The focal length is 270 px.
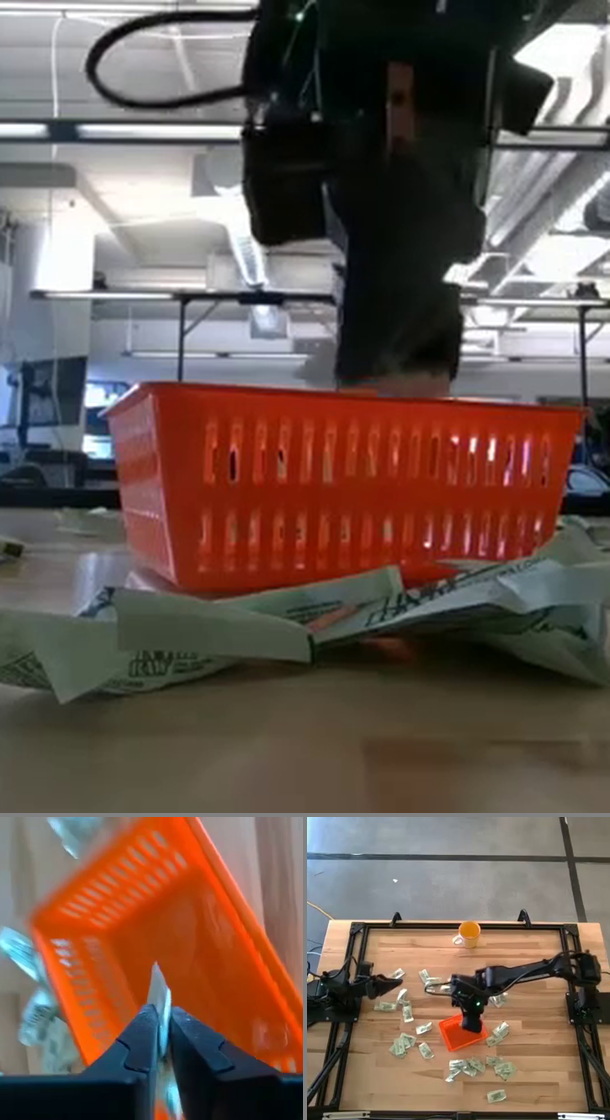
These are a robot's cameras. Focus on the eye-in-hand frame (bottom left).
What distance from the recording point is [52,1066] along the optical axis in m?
0.227

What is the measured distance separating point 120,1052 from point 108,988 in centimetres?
12.2

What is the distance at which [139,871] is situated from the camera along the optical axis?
158mm

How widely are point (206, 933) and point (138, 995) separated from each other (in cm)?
6.4

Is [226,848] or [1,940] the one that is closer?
[226,848]

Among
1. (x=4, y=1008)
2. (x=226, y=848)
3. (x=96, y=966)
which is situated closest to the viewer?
(x=226, y=848)

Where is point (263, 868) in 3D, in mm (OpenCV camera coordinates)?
(64, -57, 158)

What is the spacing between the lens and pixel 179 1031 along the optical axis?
85 millimetres

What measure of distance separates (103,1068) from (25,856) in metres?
0.244

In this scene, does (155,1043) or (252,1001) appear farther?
(252,1001)

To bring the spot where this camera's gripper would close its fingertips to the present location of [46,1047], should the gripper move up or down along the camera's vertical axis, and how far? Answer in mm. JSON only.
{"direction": "down", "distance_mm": 48}

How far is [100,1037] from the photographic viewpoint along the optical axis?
0.164 m

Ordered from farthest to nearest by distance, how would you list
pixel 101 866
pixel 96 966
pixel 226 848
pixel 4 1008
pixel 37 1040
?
pixel 4 1008
pixel 37 1040
pixel 96 966
pixel 226 848
pixel 101 866

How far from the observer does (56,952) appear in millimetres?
168

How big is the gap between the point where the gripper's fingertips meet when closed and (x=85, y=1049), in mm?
66

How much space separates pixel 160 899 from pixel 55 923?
70 millimetres

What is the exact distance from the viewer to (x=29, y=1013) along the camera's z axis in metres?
0.233

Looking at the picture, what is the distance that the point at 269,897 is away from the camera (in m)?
0.158

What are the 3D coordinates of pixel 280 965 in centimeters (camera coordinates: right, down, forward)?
(4.9, -0.1, 10.5)

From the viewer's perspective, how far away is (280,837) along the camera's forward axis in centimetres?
15.3

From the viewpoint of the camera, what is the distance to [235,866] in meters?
0.164

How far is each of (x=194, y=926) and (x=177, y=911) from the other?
0.62 inches

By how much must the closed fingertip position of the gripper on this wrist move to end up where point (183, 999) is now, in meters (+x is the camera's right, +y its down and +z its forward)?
(0.015, 0.001, 0.073)

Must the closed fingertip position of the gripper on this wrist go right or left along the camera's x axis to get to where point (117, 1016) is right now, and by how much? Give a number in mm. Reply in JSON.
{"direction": "left", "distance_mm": 28}

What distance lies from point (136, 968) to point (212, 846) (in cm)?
10.2

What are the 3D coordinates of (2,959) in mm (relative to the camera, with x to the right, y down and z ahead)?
(-148, -9, 266)

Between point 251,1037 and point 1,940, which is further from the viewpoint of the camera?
point 1,940
